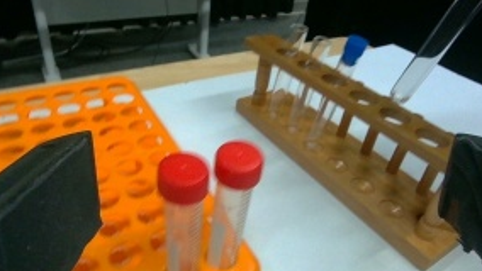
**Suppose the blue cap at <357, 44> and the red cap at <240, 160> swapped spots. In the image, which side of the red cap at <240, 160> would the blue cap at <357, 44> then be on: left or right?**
left

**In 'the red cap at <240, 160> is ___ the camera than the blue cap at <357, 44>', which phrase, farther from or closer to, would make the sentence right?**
closer to

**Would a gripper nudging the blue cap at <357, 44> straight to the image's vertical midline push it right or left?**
left

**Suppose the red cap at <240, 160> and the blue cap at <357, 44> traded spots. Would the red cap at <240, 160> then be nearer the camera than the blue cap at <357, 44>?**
no

